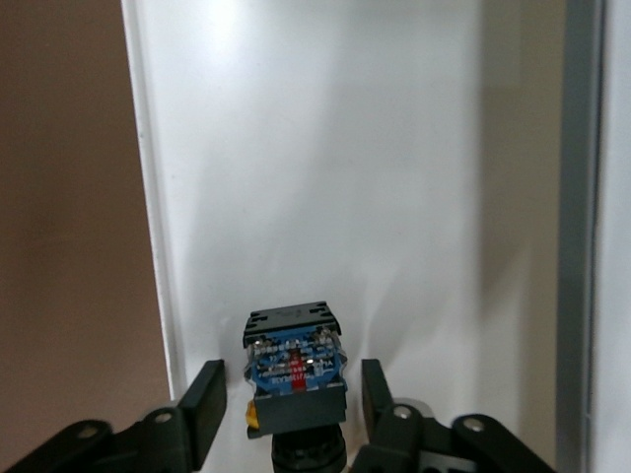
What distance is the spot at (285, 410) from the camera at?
About 13.6cm from the camera.
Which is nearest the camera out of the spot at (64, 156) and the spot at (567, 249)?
The spot at (567, 249), I think.
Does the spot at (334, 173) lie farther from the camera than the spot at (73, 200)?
No.
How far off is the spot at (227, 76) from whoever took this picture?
Roughly 14.7cm from the viewpoint.
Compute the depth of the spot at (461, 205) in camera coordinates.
Estimated at 16.5cm.
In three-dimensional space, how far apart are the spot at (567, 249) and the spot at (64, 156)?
Roughly 39.0cm in a straight line.
